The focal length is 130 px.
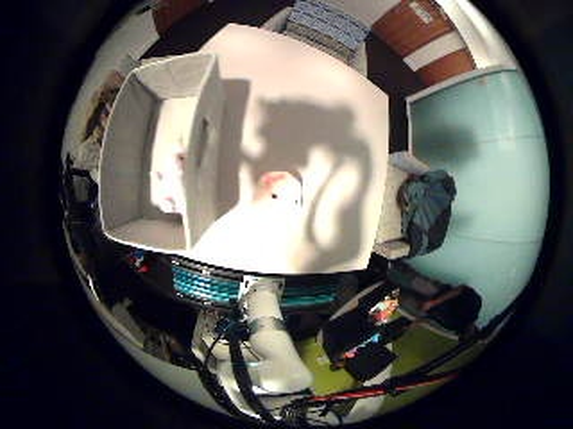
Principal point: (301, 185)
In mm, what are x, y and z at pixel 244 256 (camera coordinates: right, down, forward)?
(-153, 192, 305)

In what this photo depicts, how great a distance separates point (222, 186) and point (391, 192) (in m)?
1.12

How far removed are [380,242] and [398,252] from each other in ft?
0.55

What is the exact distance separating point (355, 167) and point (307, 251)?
30.7 cm

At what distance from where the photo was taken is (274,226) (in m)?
0.26

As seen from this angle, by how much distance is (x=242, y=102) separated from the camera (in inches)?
12.25

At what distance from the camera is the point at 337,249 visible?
1.323 ft

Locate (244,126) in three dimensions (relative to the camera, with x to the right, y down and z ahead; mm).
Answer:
(-152, -145, 314)

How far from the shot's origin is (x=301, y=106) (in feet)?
1.22

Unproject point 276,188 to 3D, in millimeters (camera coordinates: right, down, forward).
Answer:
(-52, 12, 255)

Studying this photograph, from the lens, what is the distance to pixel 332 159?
0.40 m

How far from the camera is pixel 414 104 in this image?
187.0cm

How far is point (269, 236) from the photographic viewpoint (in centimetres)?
33.0

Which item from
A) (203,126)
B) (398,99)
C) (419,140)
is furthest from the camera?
(398,99)

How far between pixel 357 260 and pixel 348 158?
0.37 metres

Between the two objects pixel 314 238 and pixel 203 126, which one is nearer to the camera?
pixel 203 126

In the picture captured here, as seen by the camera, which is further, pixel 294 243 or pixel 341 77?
pixel 341 77

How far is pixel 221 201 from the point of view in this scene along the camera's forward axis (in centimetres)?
29.2

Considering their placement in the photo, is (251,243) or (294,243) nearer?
(251,243)

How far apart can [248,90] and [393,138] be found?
220.3 centimetres

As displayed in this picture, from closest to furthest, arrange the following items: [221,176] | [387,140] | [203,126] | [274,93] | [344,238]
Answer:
[203,126] → [221,176] → [274,93] → [344,238] → [387,140]

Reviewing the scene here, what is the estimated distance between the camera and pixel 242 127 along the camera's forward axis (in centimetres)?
31.3
